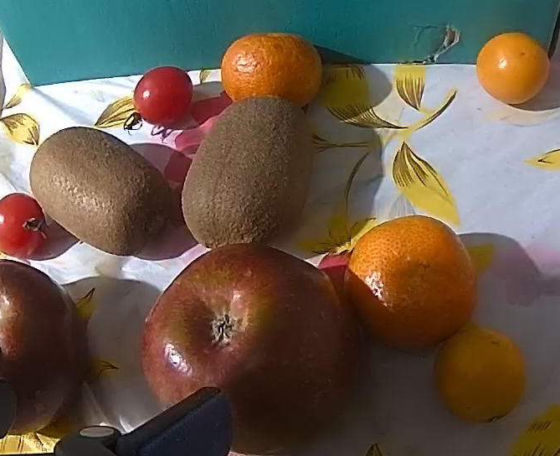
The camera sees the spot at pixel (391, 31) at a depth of 0.27m.
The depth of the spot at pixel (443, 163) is 0.26m.
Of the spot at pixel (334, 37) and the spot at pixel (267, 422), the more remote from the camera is the spot at pixel (334, 37).
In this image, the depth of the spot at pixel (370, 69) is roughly 0.29m.
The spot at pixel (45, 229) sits 0.26m from the camera.
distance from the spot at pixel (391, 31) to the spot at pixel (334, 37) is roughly 0.03m
